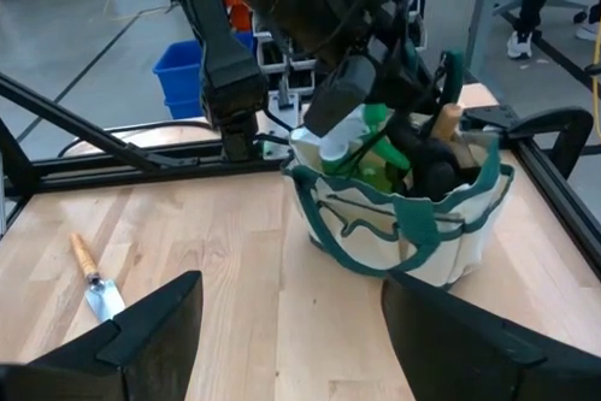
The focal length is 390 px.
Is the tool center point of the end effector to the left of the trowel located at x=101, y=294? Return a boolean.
false
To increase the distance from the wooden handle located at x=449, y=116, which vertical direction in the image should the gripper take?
down
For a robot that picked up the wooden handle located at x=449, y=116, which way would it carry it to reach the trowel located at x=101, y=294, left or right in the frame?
left
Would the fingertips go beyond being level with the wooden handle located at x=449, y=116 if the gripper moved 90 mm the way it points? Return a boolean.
false
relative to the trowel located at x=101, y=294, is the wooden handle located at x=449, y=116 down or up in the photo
up
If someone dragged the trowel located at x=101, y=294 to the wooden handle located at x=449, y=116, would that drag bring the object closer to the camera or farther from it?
closer
